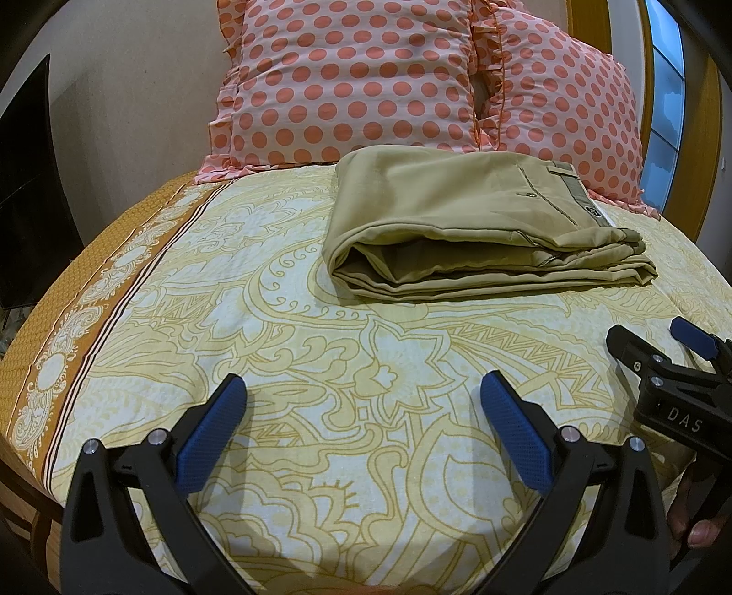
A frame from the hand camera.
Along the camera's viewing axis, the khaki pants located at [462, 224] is 14.9 cm out.
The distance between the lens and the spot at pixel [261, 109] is 34.1 cm.
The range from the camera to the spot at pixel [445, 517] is 7.3 cm.
